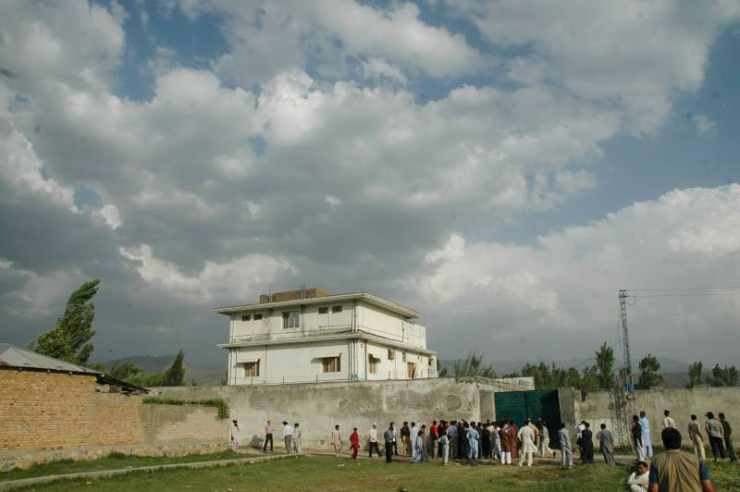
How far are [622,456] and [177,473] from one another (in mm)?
17494

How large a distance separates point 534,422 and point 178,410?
54.4ft

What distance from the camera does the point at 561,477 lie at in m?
16.3

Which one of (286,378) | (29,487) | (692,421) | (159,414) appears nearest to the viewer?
(29,487)

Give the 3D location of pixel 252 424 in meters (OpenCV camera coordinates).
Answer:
(-6.51, 9.90, 31.08)

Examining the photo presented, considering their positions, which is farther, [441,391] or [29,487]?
[441,391]

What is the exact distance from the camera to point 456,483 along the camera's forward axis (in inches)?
614

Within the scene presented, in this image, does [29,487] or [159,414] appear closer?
[29,487]

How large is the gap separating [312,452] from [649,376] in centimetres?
5262

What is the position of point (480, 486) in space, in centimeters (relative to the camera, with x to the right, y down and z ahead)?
(293, 639, 1483)

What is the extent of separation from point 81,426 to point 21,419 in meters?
2.34

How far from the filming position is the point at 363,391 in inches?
1139

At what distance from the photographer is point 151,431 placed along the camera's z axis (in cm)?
2403

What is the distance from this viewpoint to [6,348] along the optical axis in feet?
66.1

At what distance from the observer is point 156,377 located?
52875mm

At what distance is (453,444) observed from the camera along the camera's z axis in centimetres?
2370

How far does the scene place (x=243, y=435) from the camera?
102ft

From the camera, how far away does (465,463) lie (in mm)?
21953

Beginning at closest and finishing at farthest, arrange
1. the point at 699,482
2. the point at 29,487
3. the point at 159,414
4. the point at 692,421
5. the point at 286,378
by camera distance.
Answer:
the point at 699,482, the point at 29,487, the point at 692,421, the point at 159,414, the point at 286,378

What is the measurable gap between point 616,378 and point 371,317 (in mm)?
17907

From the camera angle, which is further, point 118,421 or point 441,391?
point 441,391

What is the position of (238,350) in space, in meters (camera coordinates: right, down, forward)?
(-9.74, 7.76, 41.28)

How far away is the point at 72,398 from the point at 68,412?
533mm
